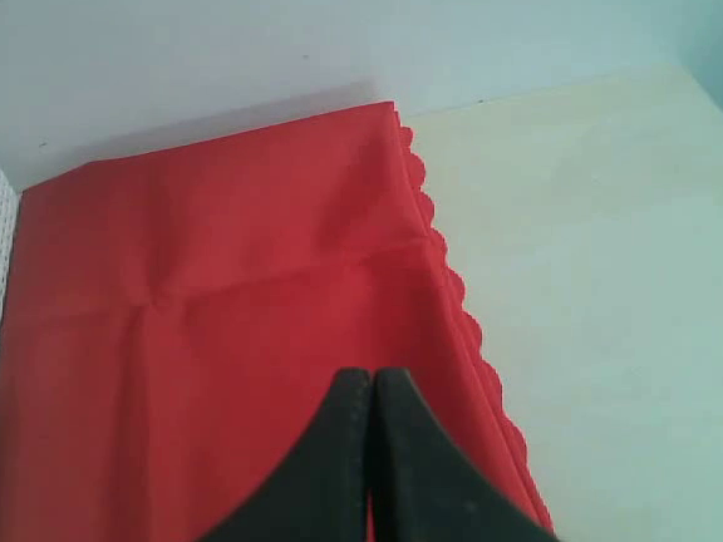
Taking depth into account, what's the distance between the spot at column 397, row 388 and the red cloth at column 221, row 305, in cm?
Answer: Close to 33.3cm.
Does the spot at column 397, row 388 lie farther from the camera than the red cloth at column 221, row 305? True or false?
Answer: False.
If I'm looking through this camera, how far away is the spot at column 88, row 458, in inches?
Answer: That's 14.5in.
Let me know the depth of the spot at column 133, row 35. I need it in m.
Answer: Around 0.420m.
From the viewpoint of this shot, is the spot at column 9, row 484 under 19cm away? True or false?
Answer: False.
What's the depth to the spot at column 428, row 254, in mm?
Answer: 426mm.
